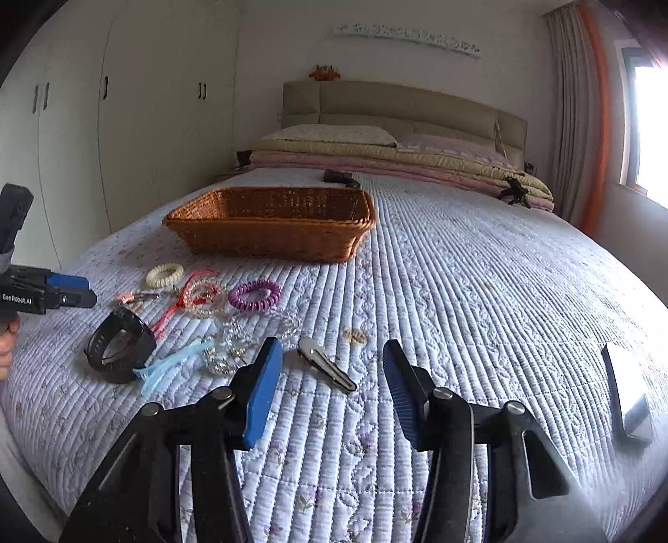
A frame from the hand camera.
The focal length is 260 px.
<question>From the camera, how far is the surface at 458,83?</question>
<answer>I'd estimate 1359 millimeters.</answer>
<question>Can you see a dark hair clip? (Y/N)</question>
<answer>Y</answer>
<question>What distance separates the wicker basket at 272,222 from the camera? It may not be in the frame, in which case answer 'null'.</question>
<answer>Roughly 274 millimeters from the viewpoint.</answer>
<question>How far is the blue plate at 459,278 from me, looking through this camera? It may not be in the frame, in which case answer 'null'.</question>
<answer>null</answer>
